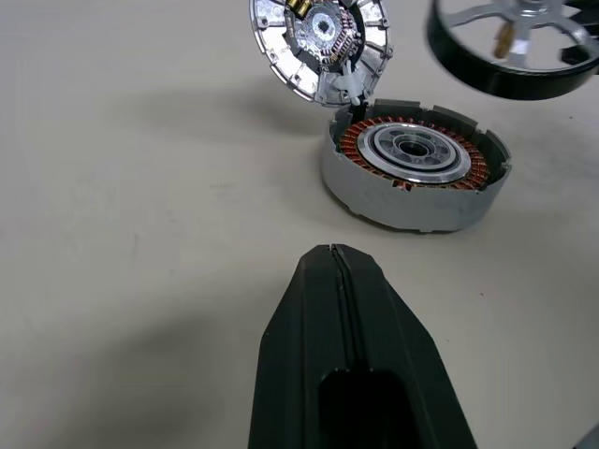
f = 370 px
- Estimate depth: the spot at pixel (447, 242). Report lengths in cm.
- 17.2 centimetres
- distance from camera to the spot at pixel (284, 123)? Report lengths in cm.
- 23.7 centimetres
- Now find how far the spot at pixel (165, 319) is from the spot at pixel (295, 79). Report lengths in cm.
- 13.5 centimetres
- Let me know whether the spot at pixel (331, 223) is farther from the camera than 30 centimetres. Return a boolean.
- false
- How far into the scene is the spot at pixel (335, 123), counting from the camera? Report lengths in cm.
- 19.9 centimetres
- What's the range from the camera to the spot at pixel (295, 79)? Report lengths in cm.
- 19.2 centimetres
